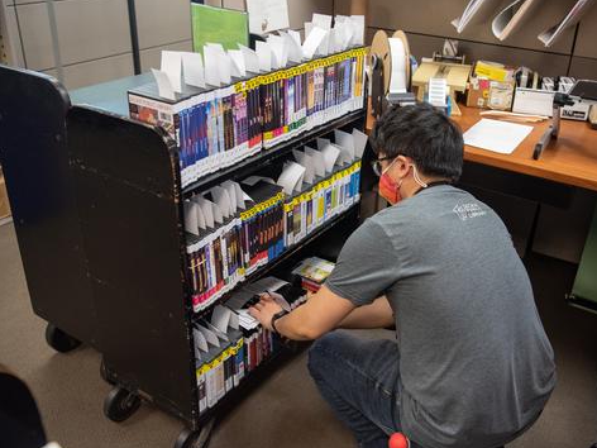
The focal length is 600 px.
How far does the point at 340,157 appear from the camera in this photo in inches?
86.9

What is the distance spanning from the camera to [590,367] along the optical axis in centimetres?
226

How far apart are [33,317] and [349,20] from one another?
1716 mm

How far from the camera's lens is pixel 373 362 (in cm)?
164

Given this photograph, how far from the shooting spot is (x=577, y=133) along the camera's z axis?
7.62ft

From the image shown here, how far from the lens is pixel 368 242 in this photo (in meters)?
1.30

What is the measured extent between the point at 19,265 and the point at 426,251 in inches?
87.0

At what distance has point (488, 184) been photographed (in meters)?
2.55

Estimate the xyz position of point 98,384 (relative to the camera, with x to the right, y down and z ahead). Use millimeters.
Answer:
(-711, 568, 2162)

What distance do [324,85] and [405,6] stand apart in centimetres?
118

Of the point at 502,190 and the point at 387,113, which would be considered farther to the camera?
the point at 502,190

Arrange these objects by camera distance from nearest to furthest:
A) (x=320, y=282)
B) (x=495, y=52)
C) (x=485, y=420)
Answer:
(x=485, y=420)
(x=320, y=282)
(x=495, y=52)

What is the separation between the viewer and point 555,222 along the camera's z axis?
9.52 feet

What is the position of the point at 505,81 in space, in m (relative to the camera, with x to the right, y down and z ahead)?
(0.87, -0.60, 2.47)

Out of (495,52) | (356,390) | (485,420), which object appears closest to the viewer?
(485,420)

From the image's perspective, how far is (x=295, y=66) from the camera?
179 cm

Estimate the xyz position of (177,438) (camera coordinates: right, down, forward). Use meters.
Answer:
(-0.37, 0.66, 1.86)

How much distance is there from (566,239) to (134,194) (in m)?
2.23

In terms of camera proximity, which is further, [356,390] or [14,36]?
[14,36]

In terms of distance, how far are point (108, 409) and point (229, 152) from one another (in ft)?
3.14

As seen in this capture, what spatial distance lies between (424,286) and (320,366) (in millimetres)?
577

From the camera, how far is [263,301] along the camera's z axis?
179 cm

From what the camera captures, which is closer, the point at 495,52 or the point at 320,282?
the point at 320,282
